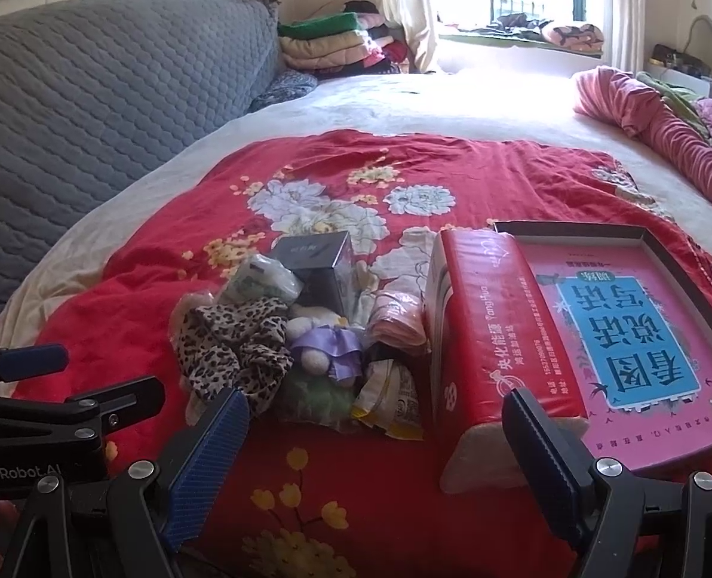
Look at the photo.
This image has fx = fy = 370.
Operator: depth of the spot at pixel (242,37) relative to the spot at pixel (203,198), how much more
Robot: 68.2 cm
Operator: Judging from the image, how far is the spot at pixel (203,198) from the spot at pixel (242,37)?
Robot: 118.1 cm
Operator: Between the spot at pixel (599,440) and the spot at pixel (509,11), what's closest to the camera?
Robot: the spot at pixel (599,440)
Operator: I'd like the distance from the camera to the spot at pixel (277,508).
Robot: 21.5 cm
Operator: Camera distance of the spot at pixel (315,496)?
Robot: 21.7 cm
